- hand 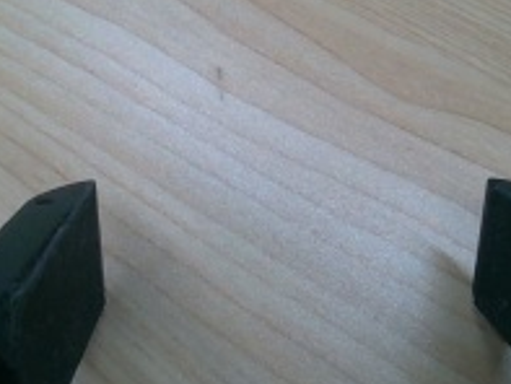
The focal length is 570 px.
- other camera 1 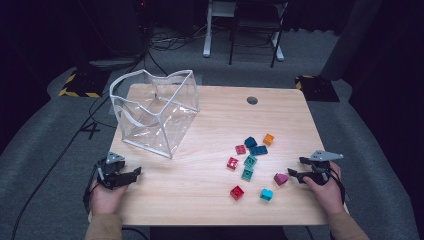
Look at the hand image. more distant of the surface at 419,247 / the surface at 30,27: the surface at 30,27
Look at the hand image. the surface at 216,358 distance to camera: 100mm
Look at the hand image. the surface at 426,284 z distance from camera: 108mm
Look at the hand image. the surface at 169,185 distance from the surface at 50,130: 30mm
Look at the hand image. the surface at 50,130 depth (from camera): 122mm
